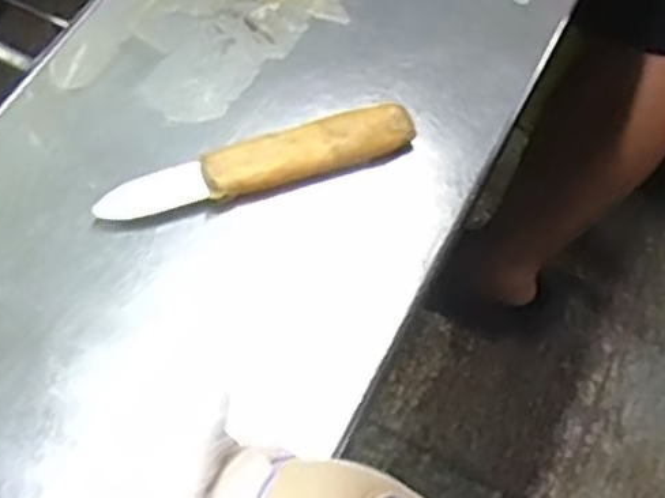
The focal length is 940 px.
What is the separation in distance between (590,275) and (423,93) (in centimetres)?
85.6

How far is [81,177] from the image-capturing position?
1.528 ft

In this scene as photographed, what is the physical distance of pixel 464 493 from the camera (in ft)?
3.767

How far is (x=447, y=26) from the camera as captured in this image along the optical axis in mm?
540

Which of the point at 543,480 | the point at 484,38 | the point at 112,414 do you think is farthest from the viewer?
the point at 543,480

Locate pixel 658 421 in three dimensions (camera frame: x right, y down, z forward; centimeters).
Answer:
(41.5, 21.9, 120.5)

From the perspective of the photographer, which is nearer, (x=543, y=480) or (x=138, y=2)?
(x=138, y=2)

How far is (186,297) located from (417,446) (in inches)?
30.84

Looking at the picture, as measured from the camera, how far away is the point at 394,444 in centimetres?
116.0

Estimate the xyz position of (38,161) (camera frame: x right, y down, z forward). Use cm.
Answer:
(-14.7, -4.4, 46.8)

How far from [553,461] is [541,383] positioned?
10.3 centimetres

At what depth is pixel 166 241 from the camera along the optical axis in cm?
45.1

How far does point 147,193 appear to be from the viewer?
454 mm

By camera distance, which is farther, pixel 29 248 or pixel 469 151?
pixel 469 151

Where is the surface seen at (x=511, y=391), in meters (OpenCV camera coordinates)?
(0.227, 0.181, 1.199)

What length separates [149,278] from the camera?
43.8 cm

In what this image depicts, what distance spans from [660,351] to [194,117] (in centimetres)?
94.8

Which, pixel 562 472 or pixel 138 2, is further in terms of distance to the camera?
pixel 562 472

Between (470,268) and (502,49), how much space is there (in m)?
0.732

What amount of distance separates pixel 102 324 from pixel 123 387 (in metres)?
0.033

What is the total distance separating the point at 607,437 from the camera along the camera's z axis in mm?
1182

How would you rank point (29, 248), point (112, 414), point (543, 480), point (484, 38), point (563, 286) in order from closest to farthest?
point (112, 414)
point (29, 248)
point (484, 38)
point (543, 480)
point (563, 286)

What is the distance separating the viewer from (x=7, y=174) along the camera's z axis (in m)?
0.462
